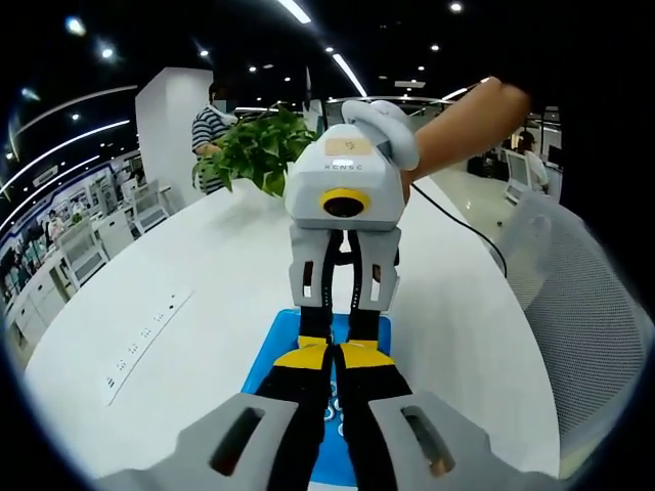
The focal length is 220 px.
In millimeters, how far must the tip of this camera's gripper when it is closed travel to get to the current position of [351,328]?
32

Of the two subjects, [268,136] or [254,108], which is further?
[254,108]

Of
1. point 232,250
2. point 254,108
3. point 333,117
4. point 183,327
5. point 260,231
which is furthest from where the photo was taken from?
point 333,117

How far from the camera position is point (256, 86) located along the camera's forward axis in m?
3.691

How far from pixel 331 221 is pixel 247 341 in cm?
21.1

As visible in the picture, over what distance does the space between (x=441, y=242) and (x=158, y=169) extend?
3.363m

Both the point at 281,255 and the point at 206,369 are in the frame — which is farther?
the point at 281,255

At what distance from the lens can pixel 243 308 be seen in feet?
1.011

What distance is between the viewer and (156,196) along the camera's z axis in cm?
203.1

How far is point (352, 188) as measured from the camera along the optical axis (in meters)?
0.108

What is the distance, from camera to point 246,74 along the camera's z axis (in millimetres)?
3083

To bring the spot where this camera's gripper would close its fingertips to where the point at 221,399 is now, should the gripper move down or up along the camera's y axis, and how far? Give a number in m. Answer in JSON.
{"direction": "down", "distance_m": 0.114}

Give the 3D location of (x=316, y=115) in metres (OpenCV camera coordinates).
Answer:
(-0.144, -1.235, 1.755)

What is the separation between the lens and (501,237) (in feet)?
1.150

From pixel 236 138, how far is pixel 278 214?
271mm

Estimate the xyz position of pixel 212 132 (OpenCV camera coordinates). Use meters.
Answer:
(-0.827, -0.790, 1.174)

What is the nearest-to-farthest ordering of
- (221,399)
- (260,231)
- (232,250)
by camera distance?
(221,399), (232,250), (260,231)

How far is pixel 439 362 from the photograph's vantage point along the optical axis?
200 millimetres

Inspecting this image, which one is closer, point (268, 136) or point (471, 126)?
point (471, 126)

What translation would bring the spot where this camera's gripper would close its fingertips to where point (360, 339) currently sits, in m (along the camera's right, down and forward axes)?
(0.017, 0.006, 0.026)

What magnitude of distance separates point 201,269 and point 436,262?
19.04 inches

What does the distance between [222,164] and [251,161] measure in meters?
0.098

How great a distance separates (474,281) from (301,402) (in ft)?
1.154

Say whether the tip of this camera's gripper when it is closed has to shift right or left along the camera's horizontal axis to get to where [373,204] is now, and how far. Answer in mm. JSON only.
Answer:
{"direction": "right", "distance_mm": 20}

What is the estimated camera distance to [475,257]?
0.362 metres

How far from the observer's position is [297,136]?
581 mm

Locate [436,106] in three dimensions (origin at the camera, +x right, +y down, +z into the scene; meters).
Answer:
(2.852, -3.830, 4.500)
